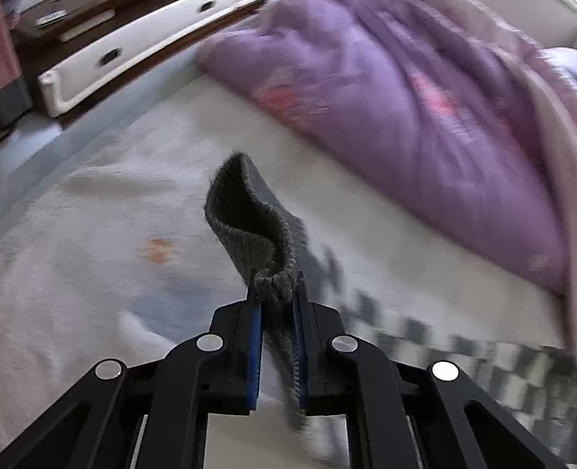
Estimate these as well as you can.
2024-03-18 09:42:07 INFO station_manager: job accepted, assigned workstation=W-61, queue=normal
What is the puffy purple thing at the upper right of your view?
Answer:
A bunched-up blanket or duvet
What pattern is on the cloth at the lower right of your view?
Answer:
Dark and light checks
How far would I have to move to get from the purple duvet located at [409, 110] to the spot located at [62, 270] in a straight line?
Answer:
Around 54.8 centimeters, point to point.
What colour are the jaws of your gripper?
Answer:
Black
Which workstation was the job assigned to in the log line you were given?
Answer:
The job was assigned to workstation W-61.
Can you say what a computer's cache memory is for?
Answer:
It keeps frequently used data close to the processor so it can be reached faster.
